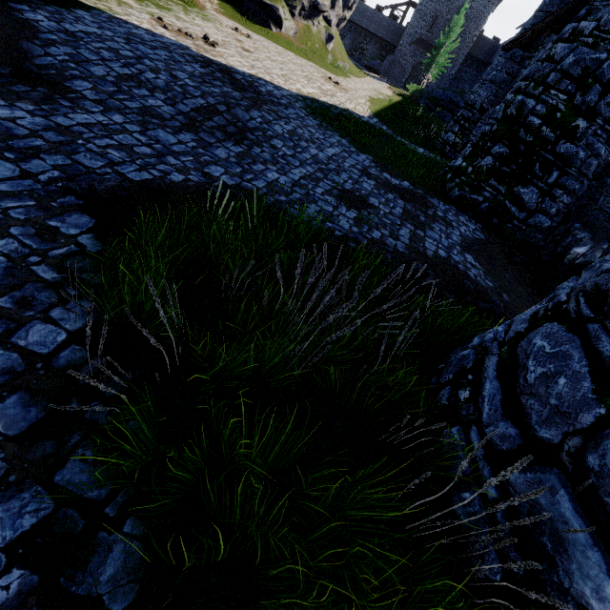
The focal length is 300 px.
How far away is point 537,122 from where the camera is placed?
8.96 meters

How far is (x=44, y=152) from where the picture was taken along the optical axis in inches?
150

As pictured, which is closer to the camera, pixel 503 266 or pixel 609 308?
pixel 609 308

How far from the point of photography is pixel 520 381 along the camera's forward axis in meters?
2.64

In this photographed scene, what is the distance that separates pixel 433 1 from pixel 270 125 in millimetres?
57014

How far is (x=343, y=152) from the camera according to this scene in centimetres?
956

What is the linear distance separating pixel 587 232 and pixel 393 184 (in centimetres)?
601

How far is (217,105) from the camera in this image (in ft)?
23.5

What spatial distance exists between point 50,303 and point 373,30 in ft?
221

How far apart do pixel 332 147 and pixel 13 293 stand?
29.4ft

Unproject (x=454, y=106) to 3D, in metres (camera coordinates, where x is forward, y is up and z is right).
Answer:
(35.50, 23.13, 17.36)

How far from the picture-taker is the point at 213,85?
7910 mm

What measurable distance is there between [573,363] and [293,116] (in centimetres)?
1000

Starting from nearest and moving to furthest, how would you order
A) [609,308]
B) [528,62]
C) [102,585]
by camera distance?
[102,585], [609,308], [528,62]

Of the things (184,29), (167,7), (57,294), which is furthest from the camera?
(167,7)

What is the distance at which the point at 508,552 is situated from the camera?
7.40 feet

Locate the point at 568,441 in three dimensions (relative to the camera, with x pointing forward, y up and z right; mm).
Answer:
(2170, -973, 1875)

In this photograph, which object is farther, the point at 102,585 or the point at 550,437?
the point at 550,437

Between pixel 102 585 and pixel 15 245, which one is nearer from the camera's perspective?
pixel 102 585

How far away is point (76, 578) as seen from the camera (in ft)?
5.40

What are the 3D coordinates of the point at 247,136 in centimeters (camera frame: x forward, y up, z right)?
(703, 388, -133)

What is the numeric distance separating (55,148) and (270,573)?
518 centimetres

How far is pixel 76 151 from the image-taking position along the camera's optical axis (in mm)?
4062
